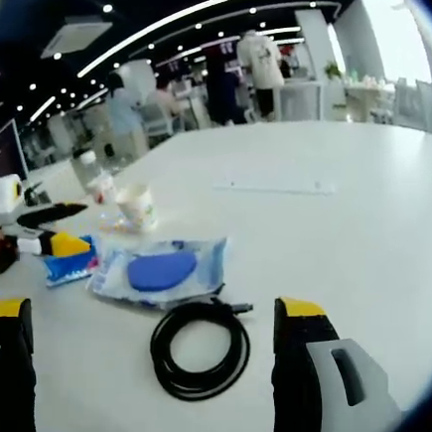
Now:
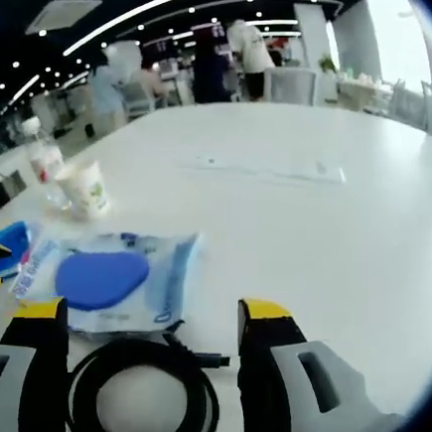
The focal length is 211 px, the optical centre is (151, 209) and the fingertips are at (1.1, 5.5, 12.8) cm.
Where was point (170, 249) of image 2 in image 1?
[210, 248]
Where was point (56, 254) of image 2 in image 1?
[121, 259]
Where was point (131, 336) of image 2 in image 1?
[191, 301]
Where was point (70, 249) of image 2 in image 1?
[133, 255]
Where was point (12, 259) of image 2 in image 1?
[80, 265]
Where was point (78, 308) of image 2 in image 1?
[151, 290]
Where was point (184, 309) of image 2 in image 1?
[224, 279]
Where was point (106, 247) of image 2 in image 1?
[162, 251]
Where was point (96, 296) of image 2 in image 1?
[162, 281]
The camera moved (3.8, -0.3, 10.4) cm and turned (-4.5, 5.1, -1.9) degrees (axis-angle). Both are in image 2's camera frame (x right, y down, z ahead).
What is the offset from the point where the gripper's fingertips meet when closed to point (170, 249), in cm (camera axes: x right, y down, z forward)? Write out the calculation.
Same point in image 1: (210, 248)
Lens distortion: too large to triangulate
Estimated depth ≈ 20.1 cm
Right of the camera = (x - centre x) × depth / focal length = (170 - 151) × 20.1 / 211 = 1.8 cm
Down from the camera = (y - centre y) × depth / focal length = (249 - 209) × 20.1 / 211 = 3.8 cm
From the fingertips = (right, down, depth) - fingertips = (1.8, 3.8, 20.1) - (1.1, 5.5, 12.8) = (0.7, -1.7, 7.3) cm
Between the fingers? no
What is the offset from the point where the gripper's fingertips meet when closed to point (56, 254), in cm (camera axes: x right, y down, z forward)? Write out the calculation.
Same point in image 1: (121, 259)
Lens distortion: too large to triangulate
Estimated depth ≈ 24.7 cm
Right of the camera ≈ -12.2 cm
Down from the camera ≈ 5.8 cm
From the fingertips = (right, down, depth) - fingertips = (-12.2, 5.8, 24.7) - (1.1, 5.5, 12.8) = (-13.3, 0.3, 11.9) cm
Between the fingers? no
